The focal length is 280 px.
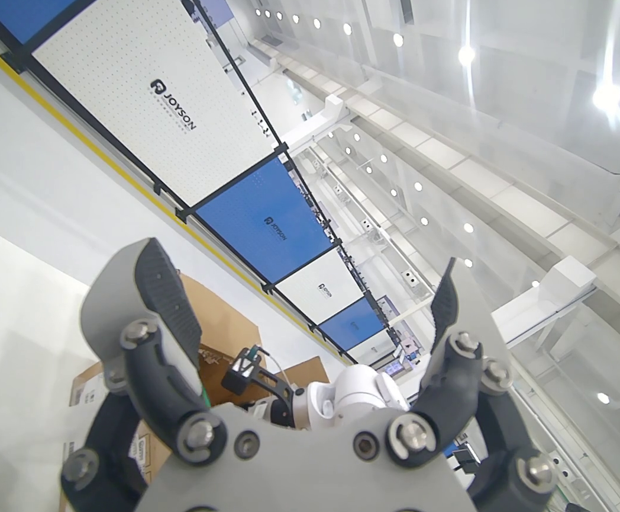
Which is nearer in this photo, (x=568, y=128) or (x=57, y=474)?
(x=57, y=474)

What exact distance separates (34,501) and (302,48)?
12311 millimetres

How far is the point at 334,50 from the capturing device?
8.981 m

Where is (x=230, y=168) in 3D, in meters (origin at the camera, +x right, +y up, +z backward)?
(-0.713, 0.786, -2.495)

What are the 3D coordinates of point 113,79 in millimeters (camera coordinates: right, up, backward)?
(-1344, 1206, -1795)

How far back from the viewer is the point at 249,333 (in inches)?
25.12

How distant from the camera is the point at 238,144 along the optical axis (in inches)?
93.50

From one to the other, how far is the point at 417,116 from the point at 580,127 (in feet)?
13.468

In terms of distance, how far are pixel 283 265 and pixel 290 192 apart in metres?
1.037

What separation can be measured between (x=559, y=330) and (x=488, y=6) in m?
7.762

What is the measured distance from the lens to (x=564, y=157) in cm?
557.3

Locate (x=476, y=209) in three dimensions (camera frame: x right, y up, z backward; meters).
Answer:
(4.406, 1.229, -7.414)

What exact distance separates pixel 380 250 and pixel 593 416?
7.414 metres

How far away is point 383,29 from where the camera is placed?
700.6cm

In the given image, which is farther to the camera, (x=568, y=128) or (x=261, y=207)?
(x=568, y=128)

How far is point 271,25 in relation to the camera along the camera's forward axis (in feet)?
31.468

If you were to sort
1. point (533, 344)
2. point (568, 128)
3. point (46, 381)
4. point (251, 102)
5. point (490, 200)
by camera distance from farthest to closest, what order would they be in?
point (533, 344) → point (490, 200) → point (568, 128) → point (251, 102) → point (46, 381)

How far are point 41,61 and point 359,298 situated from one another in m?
4.423

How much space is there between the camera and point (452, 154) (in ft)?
24.736

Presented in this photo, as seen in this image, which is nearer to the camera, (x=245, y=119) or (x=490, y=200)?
(x=245, y=119)

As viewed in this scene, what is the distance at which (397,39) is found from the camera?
687.4 centimetres

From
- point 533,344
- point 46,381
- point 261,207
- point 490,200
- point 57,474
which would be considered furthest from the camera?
point 533,344

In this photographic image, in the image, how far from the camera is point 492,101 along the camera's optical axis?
240.89 inches
